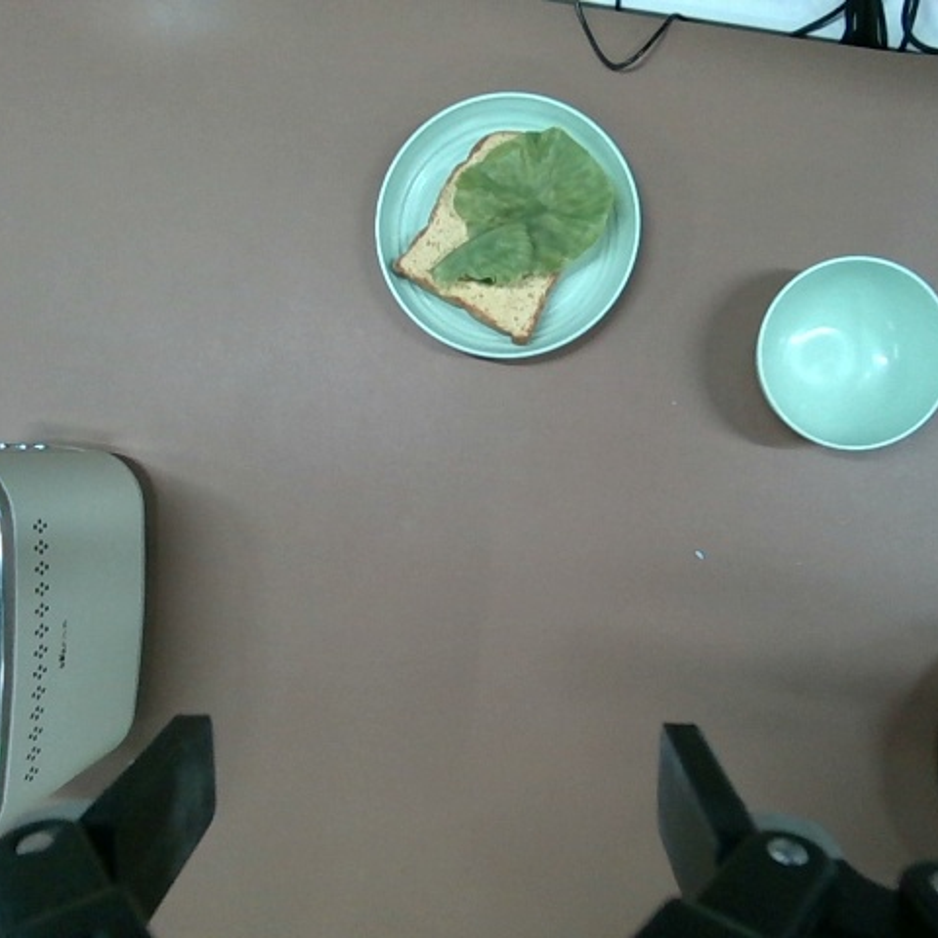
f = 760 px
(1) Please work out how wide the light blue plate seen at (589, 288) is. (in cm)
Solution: About 19.9cm
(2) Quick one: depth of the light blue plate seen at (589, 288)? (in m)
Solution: About 0.577m
